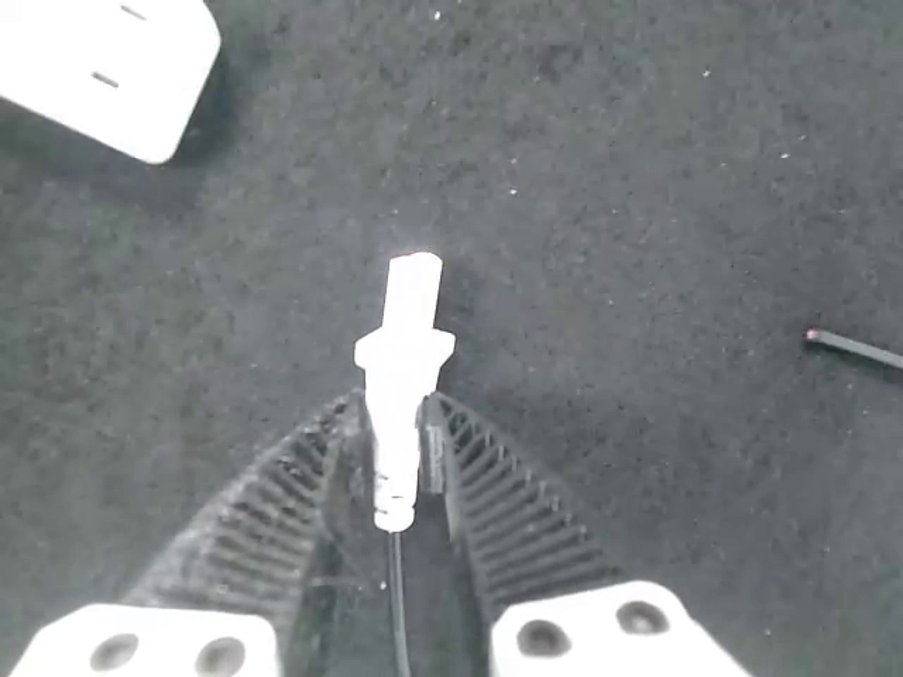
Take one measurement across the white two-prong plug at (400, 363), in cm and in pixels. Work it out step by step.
True span ≈ 4.3 cm
Endpoints: (375, 470), (427, 252)
Span in pixels = √((427 − 375)² + (470 − 252)²) = 224 px
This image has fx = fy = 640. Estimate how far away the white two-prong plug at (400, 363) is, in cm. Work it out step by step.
Distance from the camera = focal length × true span / span in pixels = 640 × 4.3 / 224 = 12.3 cm
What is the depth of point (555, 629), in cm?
7.5
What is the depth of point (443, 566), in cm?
13.4
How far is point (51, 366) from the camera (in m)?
0.12
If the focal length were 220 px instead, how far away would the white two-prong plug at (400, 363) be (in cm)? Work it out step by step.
Distance from the camera = focal length × true span / span in pixels = 220 × 4.3 / 224 = 4.2 cm
